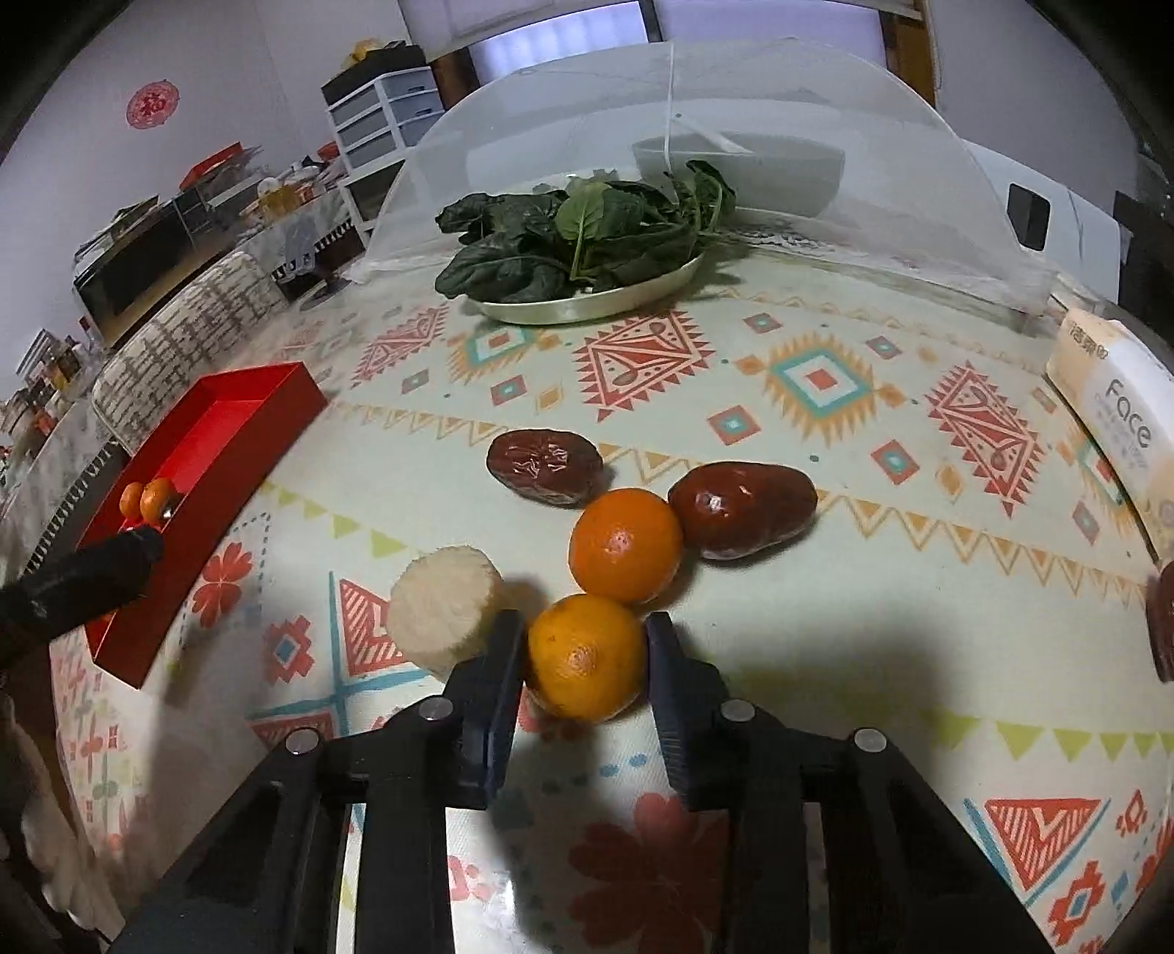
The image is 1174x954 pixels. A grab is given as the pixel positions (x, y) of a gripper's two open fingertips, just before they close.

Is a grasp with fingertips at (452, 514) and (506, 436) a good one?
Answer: No

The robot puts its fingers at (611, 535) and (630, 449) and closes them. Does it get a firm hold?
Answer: No

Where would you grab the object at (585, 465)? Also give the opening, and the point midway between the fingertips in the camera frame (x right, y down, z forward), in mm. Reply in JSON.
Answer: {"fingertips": [[467, 457], [653, 486]], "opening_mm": 81, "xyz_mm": [-11, -14, 172]}

